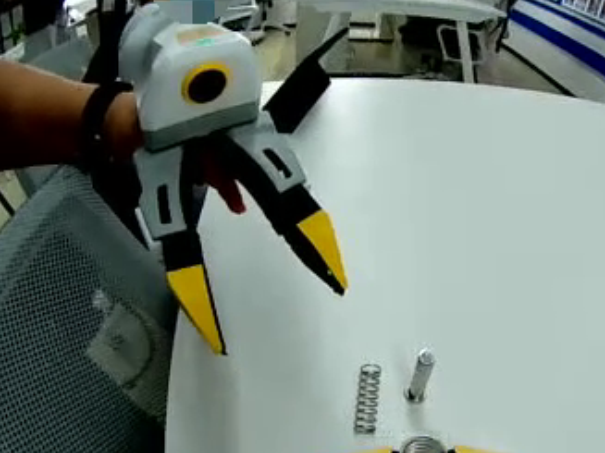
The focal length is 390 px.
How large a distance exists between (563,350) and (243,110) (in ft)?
1.04

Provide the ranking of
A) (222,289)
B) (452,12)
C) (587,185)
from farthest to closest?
1. (452,12)
2. (587,185)
3. (222,289)

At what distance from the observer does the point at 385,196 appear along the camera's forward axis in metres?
0.45

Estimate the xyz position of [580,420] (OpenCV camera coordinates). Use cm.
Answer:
(20.6, 15.2, 21.7)

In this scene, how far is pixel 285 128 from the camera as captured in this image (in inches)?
22.83

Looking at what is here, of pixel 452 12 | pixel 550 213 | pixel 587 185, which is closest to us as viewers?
pixel 550 213

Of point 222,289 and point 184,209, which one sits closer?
point 184,209

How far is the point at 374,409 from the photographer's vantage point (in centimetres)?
25.5

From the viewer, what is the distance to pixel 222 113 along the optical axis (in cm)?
23.0

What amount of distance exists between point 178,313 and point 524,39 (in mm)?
4386

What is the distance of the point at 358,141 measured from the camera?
54.8 cm

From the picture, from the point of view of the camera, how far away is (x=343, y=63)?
2.80 metres

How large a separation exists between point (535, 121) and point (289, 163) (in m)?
0.59

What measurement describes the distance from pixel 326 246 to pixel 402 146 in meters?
0.36

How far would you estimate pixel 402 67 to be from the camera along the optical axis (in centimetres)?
272.2

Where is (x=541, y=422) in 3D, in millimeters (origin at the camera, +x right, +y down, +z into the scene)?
(171, 149, 224)

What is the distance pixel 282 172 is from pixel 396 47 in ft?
9.78

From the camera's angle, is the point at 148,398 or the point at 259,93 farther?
the point at 148,398

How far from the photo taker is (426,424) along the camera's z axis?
0.793 ft

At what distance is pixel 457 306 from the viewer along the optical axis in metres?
0.32

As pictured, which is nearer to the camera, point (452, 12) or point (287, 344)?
point (287, 344)

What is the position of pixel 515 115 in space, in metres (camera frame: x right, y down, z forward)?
(0.378, -0.218, 0.626)

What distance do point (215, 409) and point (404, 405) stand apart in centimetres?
14.3
